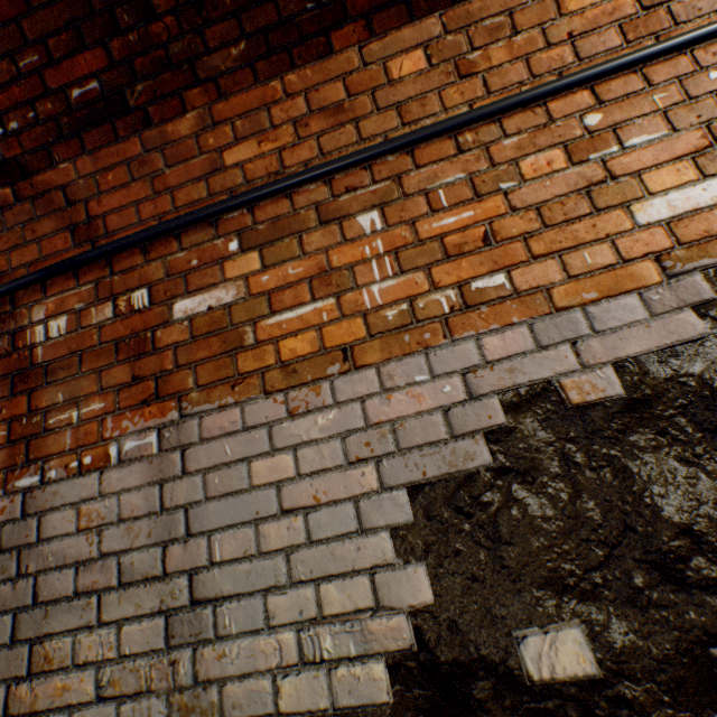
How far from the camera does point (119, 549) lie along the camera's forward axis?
1134 mm

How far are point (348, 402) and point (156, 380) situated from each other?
0.71 metres

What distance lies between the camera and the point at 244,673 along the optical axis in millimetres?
959

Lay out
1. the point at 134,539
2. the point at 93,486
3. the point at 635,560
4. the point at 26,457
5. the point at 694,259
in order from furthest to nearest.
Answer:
the point at 26,457 > the point at 93,486 > the point at 134,539 > the point at 694,259 > the point at 635,560

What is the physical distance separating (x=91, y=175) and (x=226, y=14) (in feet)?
2.76

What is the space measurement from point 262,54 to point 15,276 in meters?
1.38

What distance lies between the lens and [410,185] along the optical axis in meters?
1.27

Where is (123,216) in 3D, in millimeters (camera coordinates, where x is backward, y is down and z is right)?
(-1467, -580, -960)

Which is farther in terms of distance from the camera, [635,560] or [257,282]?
[257,282]

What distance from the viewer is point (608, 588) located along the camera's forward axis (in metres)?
0.85

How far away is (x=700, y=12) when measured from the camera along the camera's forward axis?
1189mm

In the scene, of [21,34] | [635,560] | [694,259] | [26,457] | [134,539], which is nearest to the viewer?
[635,560]

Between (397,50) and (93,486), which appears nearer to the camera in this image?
(93,486)

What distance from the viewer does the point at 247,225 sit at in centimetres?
136

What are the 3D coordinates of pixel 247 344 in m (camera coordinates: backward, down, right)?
(-1.25, -0.05, -0.39)

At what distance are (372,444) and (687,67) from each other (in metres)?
1.59

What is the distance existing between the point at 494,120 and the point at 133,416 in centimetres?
164

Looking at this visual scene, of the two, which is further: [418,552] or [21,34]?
[21,34]

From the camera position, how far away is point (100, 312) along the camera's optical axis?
1.41 meters

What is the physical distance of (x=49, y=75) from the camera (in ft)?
4.86

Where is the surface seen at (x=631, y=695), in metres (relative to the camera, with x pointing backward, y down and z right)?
(-0.79, 0.74, 0.60)

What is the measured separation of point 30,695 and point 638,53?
2731mm

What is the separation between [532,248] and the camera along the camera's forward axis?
1.13 m
